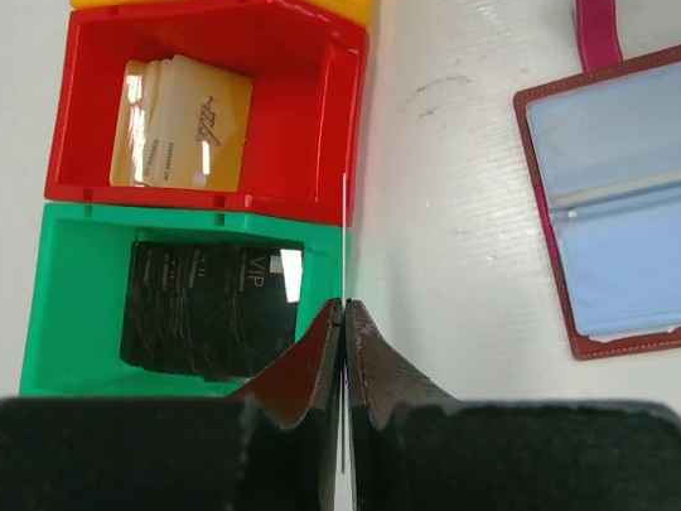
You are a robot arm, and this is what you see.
### Determine the additional camera distance of the surface at (22, 293) over the surface at (71, 191). In centimetres, please.
By about 10.6cm.

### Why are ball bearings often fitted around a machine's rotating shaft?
They reduce friction so the shaft can turn smoothly.

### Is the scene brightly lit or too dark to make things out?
The scene is brightly lit, and the objects are easy to make out.

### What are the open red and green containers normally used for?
Storing small items

### How far away does the thin card at (344, 263) sit from the point where this was shot? In centimetres, please.
It's 30.1cm away.

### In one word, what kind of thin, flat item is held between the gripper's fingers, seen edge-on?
Card

